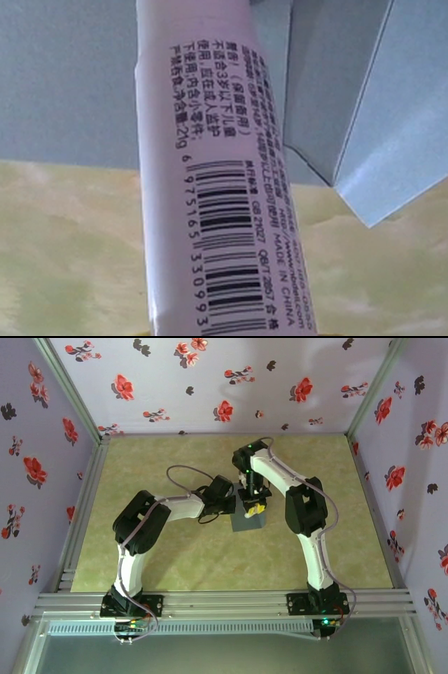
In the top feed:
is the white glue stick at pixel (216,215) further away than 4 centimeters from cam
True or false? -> true
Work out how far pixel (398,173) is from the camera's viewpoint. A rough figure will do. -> The depth is 16 centimeters.
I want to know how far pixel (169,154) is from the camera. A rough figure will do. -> I'd estimate 9 centimeters.
